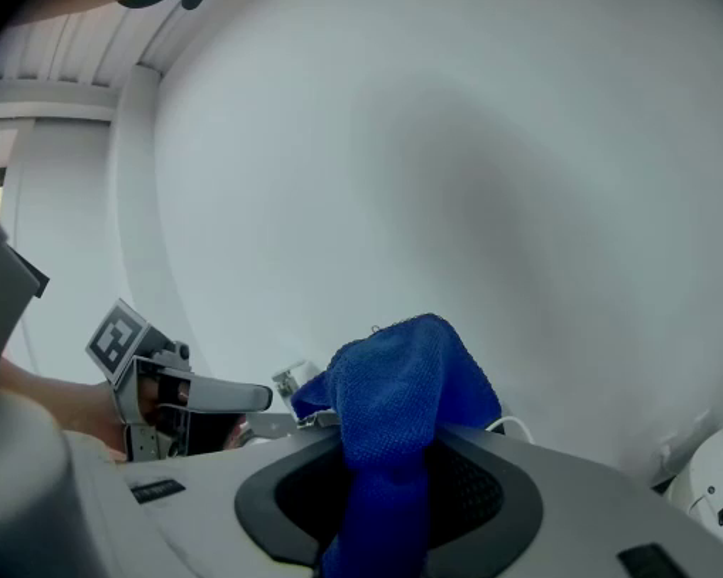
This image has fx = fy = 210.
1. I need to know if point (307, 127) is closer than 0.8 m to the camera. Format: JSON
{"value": true}
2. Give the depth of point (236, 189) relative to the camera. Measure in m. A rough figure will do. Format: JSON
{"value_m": 0.72}
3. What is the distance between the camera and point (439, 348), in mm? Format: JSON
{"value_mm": 93}
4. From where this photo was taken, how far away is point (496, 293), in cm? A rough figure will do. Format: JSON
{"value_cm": 41}
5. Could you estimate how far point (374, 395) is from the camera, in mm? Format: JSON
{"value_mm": 83}
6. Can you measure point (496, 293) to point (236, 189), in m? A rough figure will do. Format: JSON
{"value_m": 0.88}
